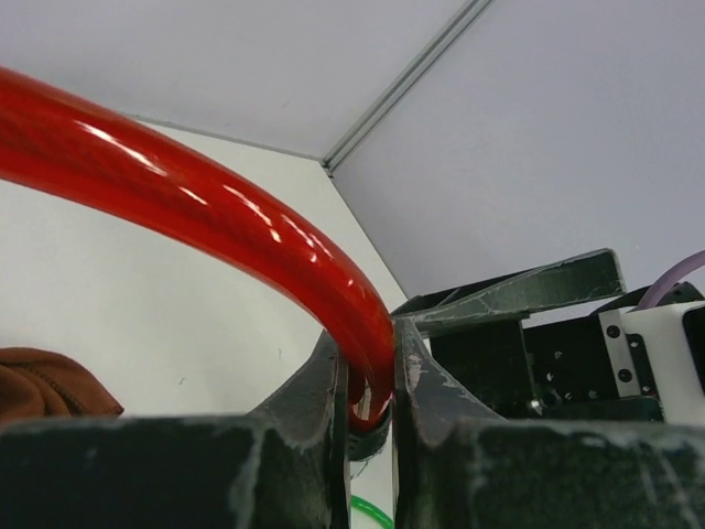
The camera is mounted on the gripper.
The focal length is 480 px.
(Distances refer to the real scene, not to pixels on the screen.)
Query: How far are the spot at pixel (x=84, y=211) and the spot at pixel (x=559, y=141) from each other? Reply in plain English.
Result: The Euclidean distance from the spot at pixel (x=84, y=211) to the spot at pixel (x=559, y=141) measures 0.725 m.
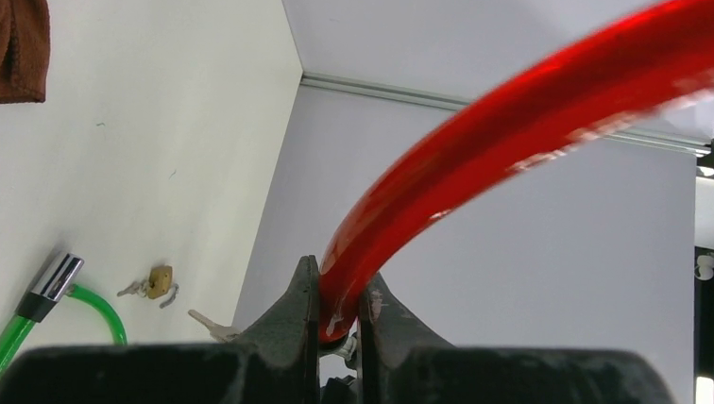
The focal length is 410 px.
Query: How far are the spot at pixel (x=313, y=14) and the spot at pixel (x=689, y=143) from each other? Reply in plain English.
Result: The Euclidean distance from the spot at pixel (x=313, y=14) to the spot at pixel (x=689, y=143) measures 0.886 m.
